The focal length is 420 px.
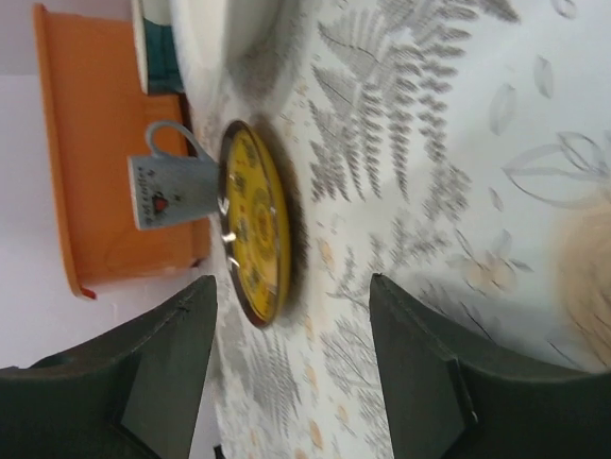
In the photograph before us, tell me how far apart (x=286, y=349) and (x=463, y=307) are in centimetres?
19.7

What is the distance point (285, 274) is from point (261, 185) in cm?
8.0

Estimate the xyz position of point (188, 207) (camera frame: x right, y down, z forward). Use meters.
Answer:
(-0.107, -0.020, 0.379)

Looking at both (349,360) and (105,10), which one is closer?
(349,360)

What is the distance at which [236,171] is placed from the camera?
345mm

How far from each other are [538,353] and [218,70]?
7.45 inches

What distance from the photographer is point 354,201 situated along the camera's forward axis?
7.53 inches

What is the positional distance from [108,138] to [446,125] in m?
0.458

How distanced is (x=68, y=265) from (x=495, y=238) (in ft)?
1.501

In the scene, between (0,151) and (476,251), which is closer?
(476,251)

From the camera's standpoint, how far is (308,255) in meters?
0.248

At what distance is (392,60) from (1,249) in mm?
773

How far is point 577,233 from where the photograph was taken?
0.324 ft

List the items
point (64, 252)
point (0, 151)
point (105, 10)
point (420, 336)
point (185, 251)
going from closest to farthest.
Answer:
point (420, 336) < point (64, 252) < point (185, 251) < point (105, 10) < point (0, 151)

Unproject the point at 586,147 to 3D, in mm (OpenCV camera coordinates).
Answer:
(63, -18, 94)

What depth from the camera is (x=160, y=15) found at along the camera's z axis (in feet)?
1.180

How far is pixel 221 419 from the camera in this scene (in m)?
0.670

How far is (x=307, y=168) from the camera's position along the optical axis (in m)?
0.233

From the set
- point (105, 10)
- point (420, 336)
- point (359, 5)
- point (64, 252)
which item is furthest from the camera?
point (105, 10)

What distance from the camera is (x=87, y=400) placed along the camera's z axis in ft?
0.194

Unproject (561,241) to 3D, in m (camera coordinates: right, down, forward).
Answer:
(0.063, 0.003, 0.103)

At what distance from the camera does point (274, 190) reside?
0.246m

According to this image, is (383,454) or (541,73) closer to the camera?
(541,73)
